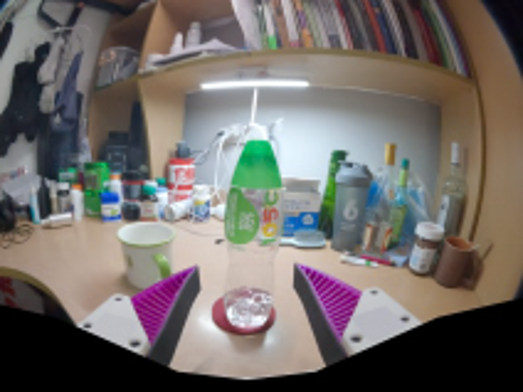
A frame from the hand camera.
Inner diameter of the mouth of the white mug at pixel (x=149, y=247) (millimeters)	90
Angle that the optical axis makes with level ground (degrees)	12
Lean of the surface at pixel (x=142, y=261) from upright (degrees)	6
